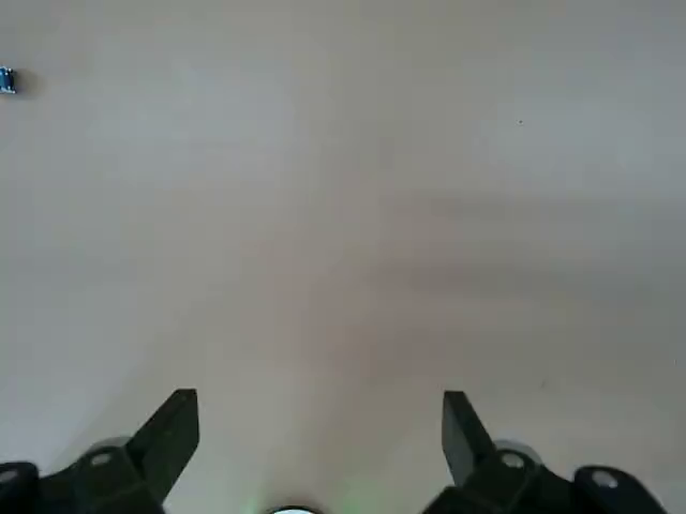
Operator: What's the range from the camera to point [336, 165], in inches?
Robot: 22.2 inches
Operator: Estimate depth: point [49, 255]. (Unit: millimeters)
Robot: 596 millimeters
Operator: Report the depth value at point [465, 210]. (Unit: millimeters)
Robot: 579 millimeters
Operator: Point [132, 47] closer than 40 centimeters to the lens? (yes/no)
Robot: no
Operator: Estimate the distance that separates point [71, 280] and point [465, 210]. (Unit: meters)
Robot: 0.578 meters
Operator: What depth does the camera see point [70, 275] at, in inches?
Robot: 23.7 inches
